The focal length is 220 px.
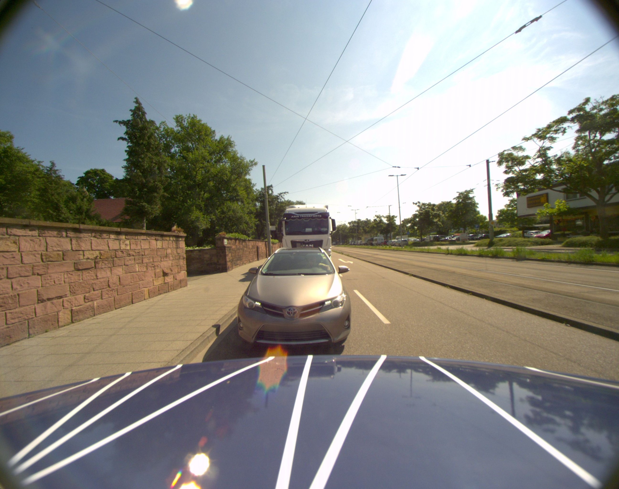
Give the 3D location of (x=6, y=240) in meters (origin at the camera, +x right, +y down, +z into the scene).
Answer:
(-4.72, -0.11, 3.37)

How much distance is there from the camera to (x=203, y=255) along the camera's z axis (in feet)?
42.3

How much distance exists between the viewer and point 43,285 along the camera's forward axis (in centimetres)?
381

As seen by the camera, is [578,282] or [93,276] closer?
[93,276]

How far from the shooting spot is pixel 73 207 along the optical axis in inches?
774

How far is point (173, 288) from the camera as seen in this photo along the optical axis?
734 centimetres

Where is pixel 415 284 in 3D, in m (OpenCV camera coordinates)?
(4.03, 1.46, 8.38)

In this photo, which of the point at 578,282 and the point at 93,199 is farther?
the point at 93,199

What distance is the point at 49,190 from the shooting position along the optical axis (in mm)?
24610

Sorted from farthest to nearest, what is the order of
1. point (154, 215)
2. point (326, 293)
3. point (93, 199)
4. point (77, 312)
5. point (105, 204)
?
point (105, 204)
point (93, 199)
point (154, 215)
point (77, 312)
point (326, 293)

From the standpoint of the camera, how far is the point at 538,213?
24.3m

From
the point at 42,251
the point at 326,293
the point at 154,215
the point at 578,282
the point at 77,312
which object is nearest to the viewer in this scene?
the point at 326,293

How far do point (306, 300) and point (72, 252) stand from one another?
4837mm

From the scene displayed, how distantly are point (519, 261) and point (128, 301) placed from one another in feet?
55.5

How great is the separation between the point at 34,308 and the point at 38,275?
1.80 ft

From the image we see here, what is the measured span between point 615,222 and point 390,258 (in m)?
24.6

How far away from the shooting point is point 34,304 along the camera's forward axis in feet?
12.0

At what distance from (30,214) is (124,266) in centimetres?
3361

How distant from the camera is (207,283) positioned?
9.66 meters

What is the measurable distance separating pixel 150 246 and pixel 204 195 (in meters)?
31.1

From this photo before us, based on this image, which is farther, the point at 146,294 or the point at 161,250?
the point at 161,250

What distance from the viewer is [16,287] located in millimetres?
3460

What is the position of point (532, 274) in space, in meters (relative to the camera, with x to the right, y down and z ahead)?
(8.64, 1.06, 8.47)
